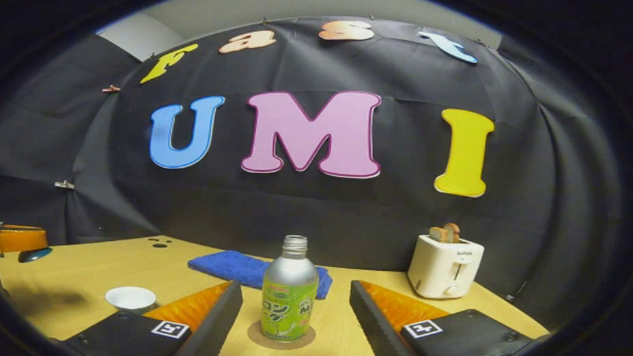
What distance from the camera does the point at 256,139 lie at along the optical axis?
0.54 m

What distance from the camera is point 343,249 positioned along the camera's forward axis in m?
0.54

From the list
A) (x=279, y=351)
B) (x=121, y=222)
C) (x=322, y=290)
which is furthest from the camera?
(x=121, y=222)

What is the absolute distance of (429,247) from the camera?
41.1 cm

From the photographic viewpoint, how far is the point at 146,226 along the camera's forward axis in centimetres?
56.4

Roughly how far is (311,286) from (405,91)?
1.998ft

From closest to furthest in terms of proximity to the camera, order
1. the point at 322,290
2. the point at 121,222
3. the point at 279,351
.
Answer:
the point at 279,351, the point at 322,290, the point at 121,222

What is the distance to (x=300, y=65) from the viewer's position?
1.777 ft

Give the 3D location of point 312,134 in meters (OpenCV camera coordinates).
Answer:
(-0.008, -0.132, 0.532)

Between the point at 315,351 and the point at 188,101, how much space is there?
33.02 inches

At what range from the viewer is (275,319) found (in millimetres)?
182

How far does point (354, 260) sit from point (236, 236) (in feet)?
1.17

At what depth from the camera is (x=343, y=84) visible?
529 millimetres

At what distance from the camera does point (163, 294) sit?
228mm

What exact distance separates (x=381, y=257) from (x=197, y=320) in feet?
1.81

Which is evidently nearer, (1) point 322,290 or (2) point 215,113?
(1) point 322,290

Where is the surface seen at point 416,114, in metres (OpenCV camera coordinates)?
(0.290, -0.224, 0.510)

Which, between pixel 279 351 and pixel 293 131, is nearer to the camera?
pixel 279 351

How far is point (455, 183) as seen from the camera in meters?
0.50

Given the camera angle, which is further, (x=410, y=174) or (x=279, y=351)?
(x=410, y=174)

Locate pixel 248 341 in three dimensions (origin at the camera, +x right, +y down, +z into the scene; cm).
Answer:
(-8.3, 23.5, 17.2)

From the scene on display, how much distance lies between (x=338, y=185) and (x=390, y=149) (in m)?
0.18

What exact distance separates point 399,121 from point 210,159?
0.55m
